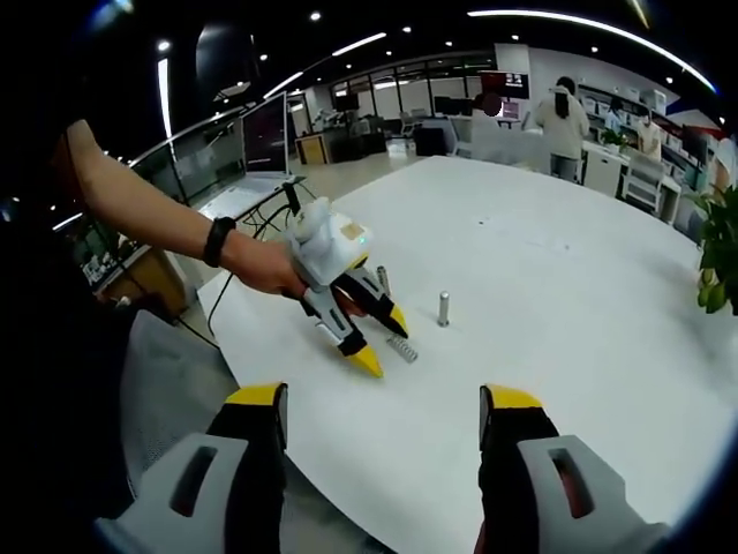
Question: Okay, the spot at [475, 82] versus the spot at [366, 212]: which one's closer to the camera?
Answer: It's the spot at [366, 212].

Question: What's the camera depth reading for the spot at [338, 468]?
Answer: The camera is 207 mm from the spot at [338, 468].

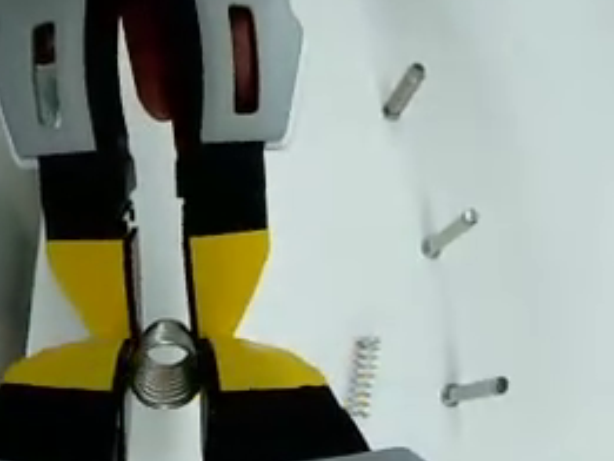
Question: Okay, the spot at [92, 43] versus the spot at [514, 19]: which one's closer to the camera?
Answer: It's the spot at [92, 43].

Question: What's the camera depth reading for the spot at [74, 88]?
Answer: The camera is 105 mm from the spot at [74, 88].

